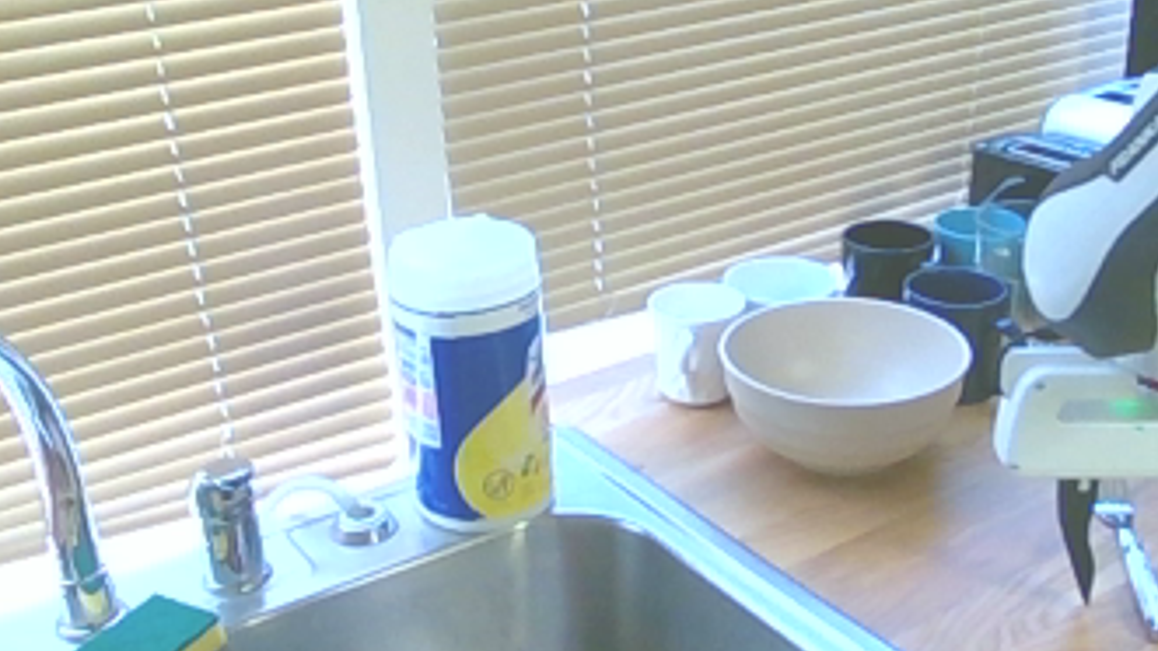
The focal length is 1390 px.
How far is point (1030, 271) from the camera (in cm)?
71.1
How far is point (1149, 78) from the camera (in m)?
0.764
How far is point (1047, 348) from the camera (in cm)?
83.7
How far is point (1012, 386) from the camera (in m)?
0.840
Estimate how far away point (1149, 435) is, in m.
0.836
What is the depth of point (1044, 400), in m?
0.834
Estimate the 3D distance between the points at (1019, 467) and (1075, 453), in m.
0.034
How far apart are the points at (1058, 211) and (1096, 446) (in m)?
0.214
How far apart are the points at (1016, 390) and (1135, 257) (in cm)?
20.4
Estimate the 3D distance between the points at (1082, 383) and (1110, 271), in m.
0.186
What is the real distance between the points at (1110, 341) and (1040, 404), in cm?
16.0
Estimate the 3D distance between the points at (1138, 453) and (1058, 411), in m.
0.056
